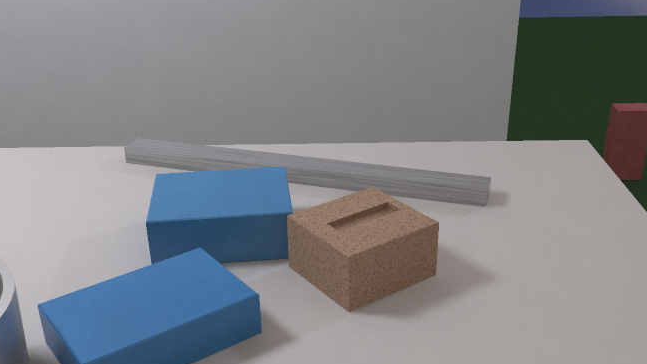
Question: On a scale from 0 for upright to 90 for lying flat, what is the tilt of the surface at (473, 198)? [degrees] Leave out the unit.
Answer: 0

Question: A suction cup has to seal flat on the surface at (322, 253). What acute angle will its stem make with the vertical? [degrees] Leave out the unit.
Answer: 90

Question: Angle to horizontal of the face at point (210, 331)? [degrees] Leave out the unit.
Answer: 90

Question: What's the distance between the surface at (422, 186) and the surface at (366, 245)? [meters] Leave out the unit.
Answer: 0.133

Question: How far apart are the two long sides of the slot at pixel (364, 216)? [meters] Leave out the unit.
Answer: 0.012

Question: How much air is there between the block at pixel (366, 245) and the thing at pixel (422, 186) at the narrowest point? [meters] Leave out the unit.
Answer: 0.059

